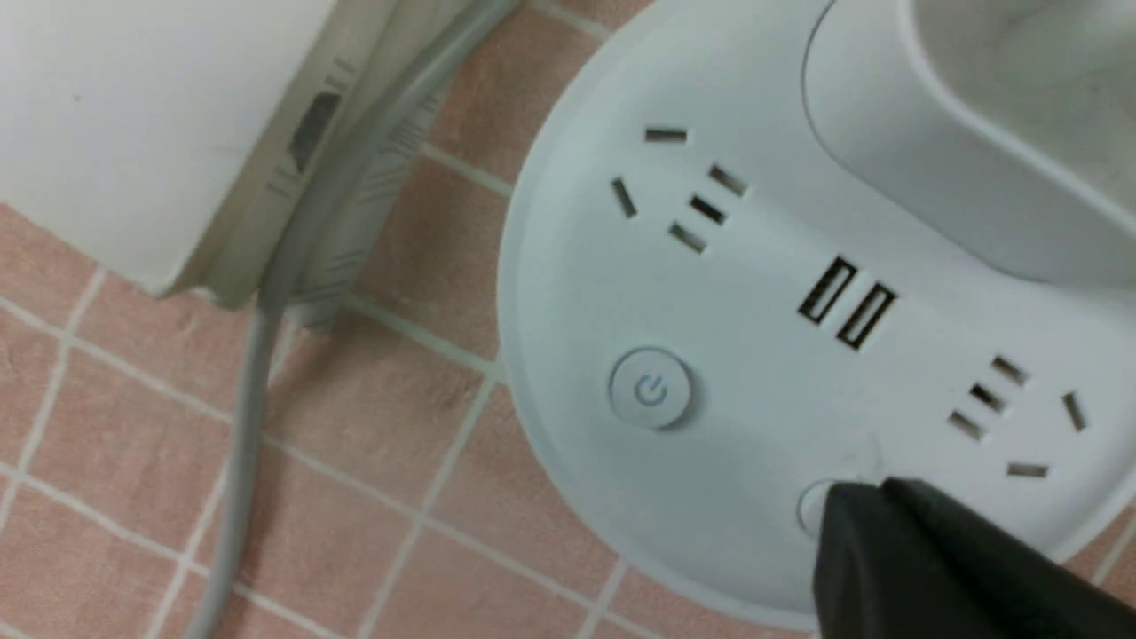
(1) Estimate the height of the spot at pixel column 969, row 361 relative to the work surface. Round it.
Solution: 3 cm
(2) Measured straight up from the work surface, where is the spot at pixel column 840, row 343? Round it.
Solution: 3 cm
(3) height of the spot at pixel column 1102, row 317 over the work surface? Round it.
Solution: 3 cm
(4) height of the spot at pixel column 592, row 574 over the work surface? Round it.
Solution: 0 cm
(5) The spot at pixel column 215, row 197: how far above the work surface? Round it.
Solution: 4 cm
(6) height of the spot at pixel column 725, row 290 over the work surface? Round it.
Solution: 3 cm
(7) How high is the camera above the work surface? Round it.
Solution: 18 cm
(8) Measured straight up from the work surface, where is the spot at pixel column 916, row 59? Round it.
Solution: 9 cm
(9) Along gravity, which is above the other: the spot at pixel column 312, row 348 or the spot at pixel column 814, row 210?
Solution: the spot at pixel column 814, row 210
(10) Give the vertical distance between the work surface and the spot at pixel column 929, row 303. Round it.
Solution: 3 cm
